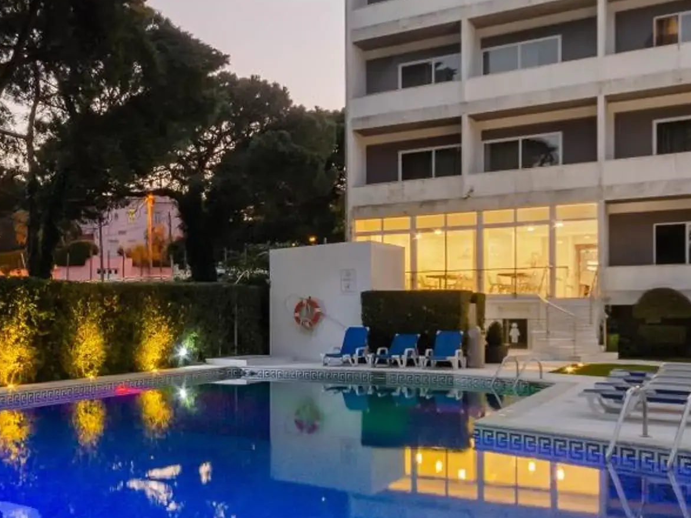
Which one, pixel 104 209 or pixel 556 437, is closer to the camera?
pixel 556 437

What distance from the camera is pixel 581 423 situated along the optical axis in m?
11.5

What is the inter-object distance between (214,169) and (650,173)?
1729cm

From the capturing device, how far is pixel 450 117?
27198 millimetres

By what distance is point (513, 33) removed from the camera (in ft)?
90.1

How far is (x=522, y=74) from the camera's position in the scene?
85.7 feet

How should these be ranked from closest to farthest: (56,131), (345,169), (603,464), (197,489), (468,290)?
(197,489) → (603,464) → (56,131) → (468,290) → (345,169)

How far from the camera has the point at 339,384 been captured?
18.2 meters

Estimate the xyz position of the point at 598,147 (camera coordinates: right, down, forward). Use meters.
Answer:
(6.72, -3.19, 25.42)

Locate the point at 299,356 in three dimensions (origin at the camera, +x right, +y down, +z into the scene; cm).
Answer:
(-132, 247, 2179)

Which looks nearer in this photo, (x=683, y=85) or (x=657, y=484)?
(x=657, y=484)

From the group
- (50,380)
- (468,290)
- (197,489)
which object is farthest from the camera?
(468,290)

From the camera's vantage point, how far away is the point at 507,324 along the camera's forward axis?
24863 millimetres

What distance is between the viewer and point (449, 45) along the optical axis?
28182 mm

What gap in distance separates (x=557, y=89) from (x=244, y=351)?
38.8ft

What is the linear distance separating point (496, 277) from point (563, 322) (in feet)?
8.88

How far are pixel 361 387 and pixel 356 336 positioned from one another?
214 cm

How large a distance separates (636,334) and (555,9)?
9.78m

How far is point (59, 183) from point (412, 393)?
506 inches

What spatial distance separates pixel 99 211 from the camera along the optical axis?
32.1 m

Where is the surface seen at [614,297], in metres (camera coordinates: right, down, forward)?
(7.01, 0.98, 25.38)

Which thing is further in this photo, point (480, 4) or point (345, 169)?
point (345, 169)

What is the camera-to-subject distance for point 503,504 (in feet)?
27.2
